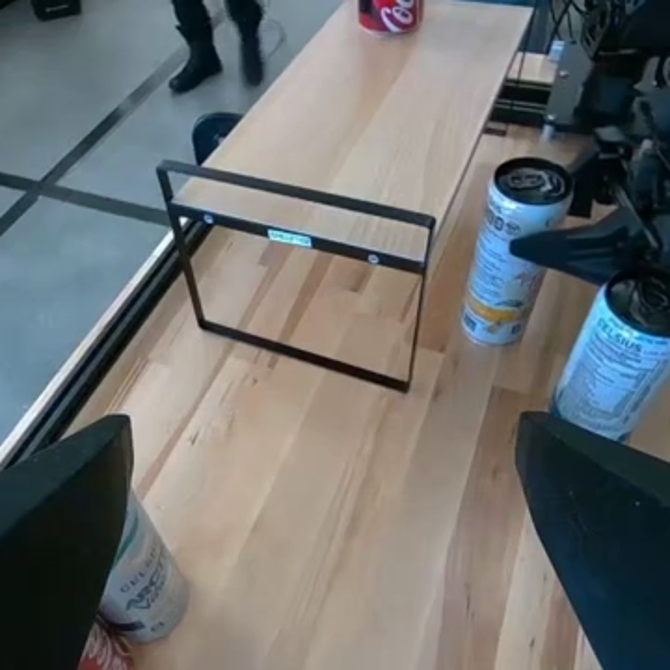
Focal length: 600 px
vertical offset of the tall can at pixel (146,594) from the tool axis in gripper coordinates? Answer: Down 20.3 cm
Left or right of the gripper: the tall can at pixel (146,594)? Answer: Left
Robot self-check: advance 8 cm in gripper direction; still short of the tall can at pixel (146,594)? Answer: Yes
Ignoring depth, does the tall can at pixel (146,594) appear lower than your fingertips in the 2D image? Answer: Yes
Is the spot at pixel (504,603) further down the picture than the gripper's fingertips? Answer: Yes
